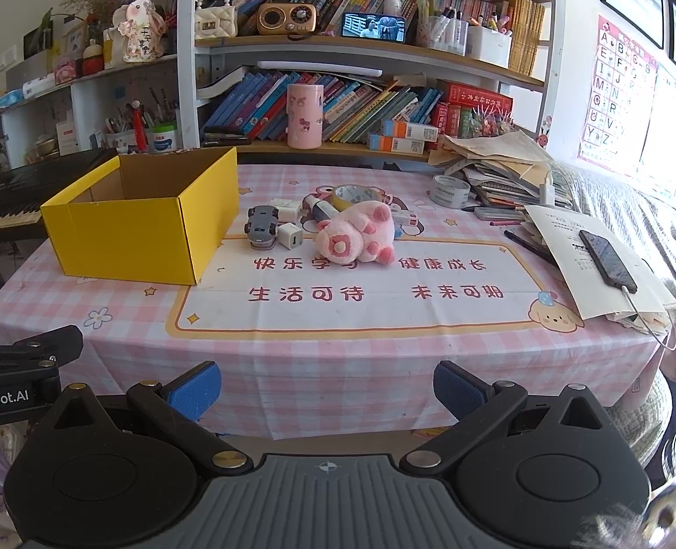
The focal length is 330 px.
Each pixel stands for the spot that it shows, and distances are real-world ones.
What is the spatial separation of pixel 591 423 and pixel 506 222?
0.627 meters

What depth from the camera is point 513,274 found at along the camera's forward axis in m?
0.457

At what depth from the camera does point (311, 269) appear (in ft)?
1.393

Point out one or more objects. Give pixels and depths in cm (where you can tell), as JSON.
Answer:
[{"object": "white charger cube", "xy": [291, 236], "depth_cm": 44.7}, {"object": "yellow tape roll", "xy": [356, 196]}, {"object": "tube-shaped bottle", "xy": [322, 209], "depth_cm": 50.7}, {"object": "pink plush pig", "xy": [356, 239], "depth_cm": 41.2}, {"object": "open yellow cardboard box", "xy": [131, 239], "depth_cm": 33.5}, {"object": "clear tape roll", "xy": [450, 191]}]

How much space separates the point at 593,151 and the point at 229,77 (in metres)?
1.429

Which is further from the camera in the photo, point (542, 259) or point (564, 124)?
point (564, 124)

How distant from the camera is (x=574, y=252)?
0.449m

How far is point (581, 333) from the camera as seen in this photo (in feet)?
1.181

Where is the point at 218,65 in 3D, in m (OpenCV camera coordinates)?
(-0.368, -0.661, 0.837)

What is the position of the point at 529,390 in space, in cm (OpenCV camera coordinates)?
(25.8, 15.2, 36.8)

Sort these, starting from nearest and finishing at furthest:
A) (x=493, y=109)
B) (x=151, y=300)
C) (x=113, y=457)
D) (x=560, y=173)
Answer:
1. (x=113, y=457)
2. (x=151, y=300)
3. (x=493, y=109)
4. (x=560, y=173)

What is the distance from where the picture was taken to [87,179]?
1.302 ft

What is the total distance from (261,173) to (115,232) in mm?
438

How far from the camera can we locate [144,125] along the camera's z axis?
830 mm

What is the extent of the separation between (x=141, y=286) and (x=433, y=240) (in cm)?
43.6

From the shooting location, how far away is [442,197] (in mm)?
638

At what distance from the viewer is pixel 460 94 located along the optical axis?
0.785m

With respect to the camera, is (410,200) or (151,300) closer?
(151,300)
